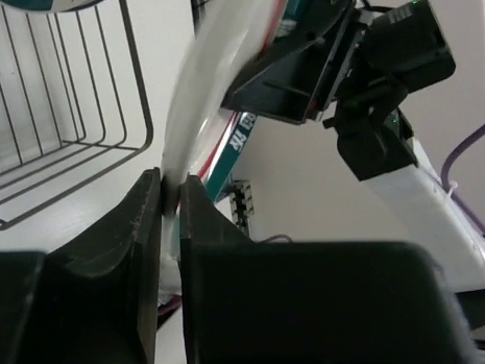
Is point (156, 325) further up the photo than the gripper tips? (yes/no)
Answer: no
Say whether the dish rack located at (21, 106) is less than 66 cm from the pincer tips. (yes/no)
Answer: yes
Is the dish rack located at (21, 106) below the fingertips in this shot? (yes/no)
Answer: no
